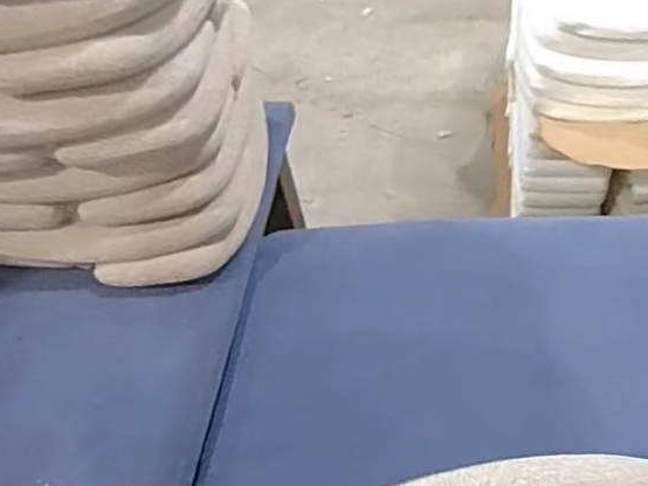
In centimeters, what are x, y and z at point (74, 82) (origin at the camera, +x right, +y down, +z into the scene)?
(-26.8, -16.7, 83.1)

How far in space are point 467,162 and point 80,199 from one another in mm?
1667

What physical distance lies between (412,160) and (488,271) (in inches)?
57.80

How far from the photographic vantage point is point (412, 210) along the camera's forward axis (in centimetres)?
225.8

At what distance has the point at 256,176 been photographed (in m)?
1.14

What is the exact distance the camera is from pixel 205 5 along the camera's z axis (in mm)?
921

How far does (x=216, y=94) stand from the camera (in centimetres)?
96.1

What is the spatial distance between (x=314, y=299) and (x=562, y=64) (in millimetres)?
676

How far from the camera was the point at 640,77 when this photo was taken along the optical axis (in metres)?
1.33

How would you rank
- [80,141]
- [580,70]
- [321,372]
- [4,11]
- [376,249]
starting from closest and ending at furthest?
[4,11], [80,141], [321,372], [376,249], [580,70]

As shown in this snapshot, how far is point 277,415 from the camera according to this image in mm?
934

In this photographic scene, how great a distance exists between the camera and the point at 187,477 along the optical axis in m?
0.86

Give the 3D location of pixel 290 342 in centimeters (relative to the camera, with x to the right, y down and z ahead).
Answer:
(-4.6, 15.7, 101.1)

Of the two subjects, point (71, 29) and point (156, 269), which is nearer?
point (71, 29)

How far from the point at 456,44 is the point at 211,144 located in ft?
6.85

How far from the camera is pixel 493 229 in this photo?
3.604 feet

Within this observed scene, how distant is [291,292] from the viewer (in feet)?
3.56

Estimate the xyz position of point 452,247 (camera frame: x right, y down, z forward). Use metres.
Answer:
(0.219, 0.010, 1.098)

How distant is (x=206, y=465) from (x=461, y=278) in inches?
19.28

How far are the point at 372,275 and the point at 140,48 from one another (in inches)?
18.58

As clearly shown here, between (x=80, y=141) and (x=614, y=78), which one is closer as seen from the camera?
(x=80, y=141)

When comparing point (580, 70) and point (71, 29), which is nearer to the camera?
point (71, 29)

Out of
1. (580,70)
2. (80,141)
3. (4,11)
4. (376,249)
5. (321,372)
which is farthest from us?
(580,70)
